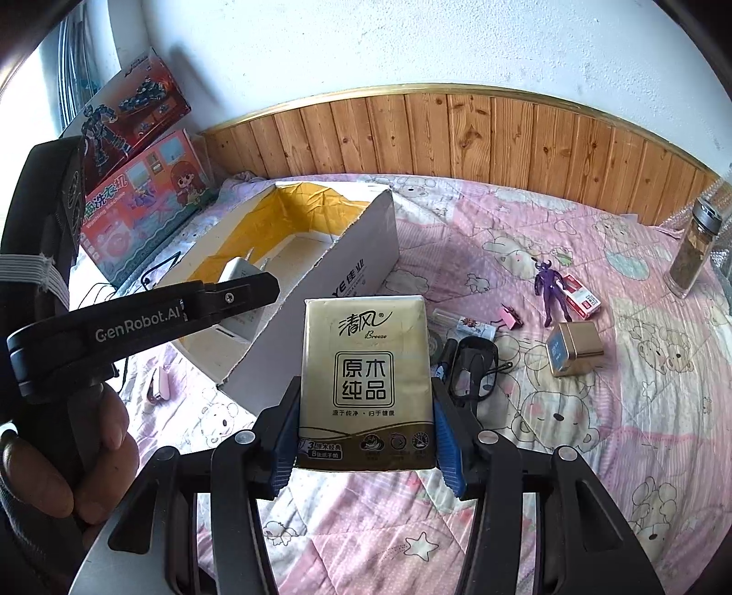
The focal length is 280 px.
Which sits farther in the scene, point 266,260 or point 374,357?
point 266,260

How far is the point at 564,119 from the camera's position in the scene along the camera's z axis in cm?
34.3

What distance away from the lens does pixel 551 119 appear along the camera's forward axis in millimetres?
357

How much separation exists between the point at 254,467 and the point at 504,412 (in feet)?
0.806

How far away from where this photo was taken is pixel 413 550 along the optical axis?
0.559ft

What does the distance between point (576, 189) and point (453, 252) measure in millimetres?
367

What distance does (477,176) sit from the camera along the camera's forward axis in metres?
0.530

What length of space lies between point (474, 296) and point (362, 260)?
149 millimetres

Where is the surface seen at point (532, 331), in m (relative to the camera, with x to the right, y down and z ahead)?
(0.196, 0.023, 0.287)

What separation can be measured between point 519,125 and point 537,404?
504 millimetres

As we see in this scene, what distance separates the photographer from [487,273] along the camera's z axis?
1.175ft

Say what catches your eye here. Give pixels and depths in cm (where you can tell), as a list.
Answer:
- pink bedspread (594, 434)
- wood-panelled wall (503, 137): 43.5 cm
- open cardboard box (366, 256): 31.2 cm
- gold tissue pack (364, 380): 10.0 cm

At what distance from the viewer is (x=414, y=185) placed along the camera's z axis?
547mm

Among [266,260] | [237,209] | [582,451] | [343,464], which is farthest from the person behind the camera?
[266,260]

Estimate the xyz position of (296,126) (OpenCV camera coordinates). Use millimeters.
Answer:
(-171, -463, 582)

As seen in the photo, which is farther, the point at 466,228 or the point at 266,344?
the point at 466,228

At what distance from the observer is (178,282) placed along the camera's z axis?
32.3cm

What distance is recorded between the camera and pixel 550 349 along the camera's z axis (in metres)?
0.260
